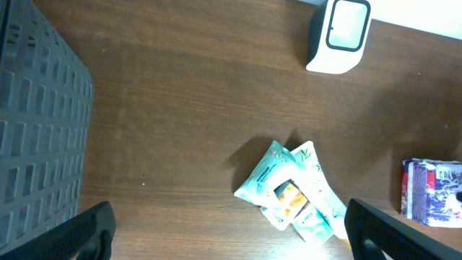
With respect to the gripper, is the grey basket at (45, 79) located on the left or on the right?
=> left
